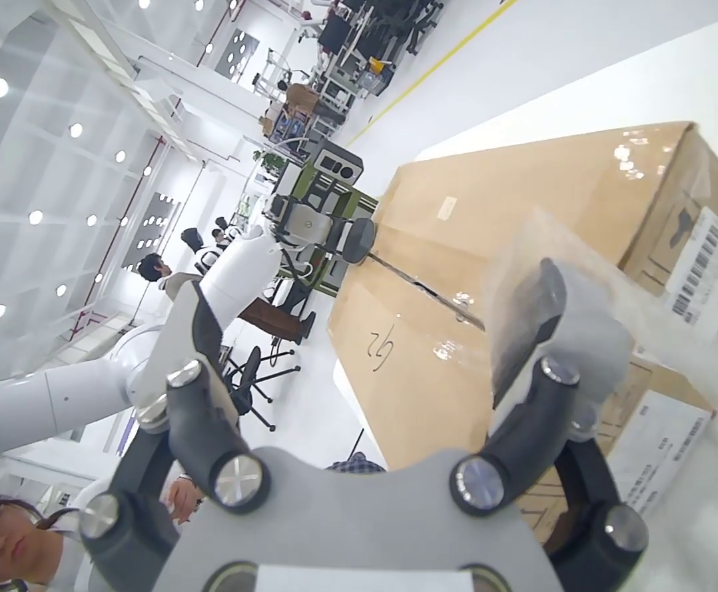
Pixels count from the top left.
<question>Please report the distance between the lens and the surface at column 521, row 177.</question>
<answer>Close to 0.188m.</answer>
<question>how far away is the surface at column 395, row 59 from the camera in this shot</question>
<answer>Looks like 3.938m.</answer>
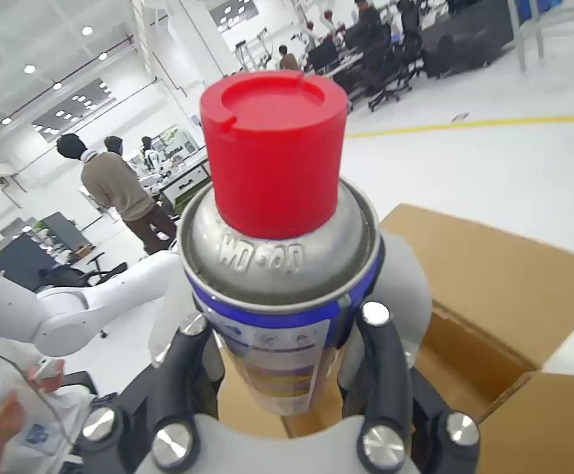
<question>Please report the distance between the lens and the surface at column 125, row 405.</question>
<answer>Close to 0.073m.</answer>
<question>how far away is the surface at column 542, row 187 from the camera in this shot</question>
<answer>Looks like 1.422m.</answer>
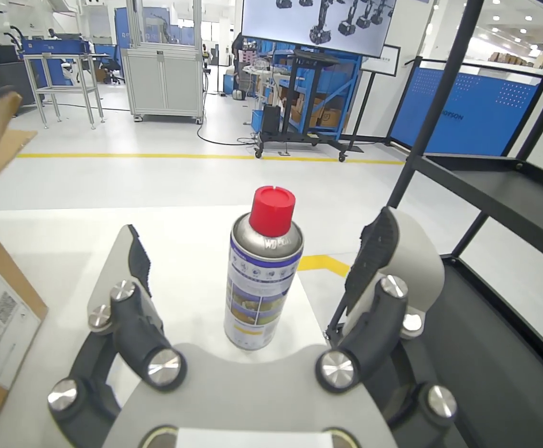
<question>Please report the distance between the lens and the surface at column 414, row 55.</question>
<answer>Close to 2.494m.</answer>
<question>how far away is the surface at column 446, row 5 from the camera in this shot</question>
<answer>Looks like 2.797m.</answer>
